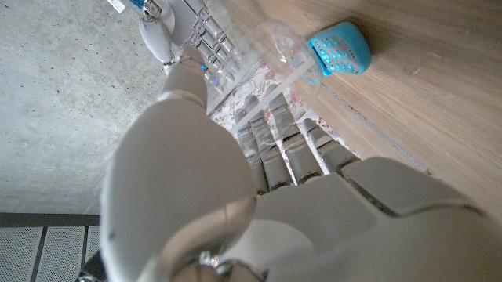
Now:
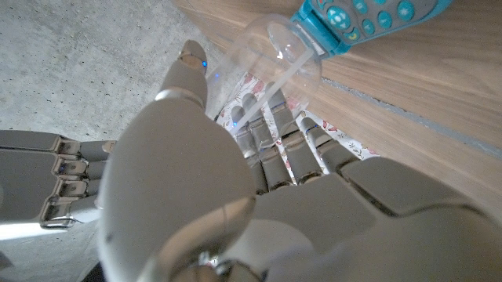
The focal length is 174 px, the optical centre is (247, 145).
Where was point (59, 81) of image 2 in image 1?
[98, 34]
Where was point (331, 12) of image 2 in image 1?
[322, 52]
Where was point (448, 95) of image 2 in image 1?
[381, 113]
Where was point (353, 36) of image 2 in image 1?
[332, 68]
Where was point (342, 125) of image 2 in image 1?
[333, 124]
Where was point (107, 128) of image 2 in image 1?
[131, 84]
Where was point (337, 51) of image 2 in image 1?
[325, 73]
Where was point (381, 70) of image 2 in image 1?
[352, 89]
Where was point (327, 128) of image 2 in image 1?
[321, 124]
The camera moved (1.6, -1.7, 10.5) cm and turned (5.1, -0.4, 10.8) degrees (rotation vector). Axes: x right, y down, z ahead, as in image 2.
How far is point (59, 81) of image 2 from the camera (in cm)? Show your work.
In image 1: (98, 34)
Lens distortion: small, but non-square pixels can throw off triangulation
Depth by eye ≈ 58.2 cm
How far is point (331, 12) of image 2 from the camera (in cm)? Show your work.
In image 1: (322, 52)
Lens distortion: small, but non-square pixels can throw off triangulation
Depth by eye ≈ 12.6 cm
